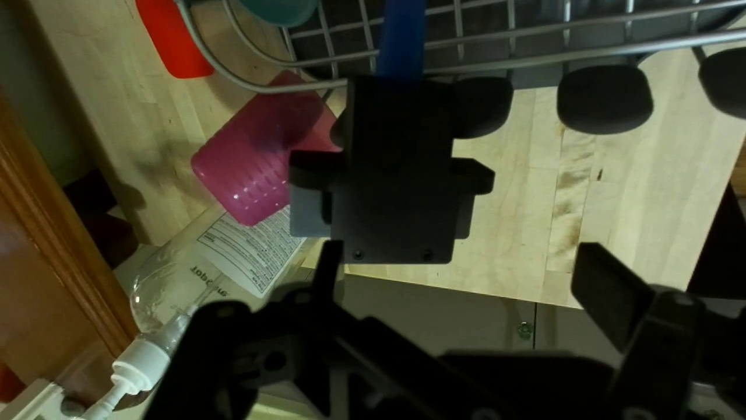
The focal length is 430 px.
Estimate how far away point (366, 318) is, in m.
0.099
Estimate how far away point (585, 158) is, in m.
0.336
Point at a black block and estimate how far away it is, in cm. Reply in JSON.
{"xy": [398, 174], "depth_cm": 19.1}
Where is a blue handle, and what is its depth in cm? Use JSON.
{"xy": [402, 44], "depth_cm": 18.9}
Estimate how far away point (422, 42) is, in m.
0.192
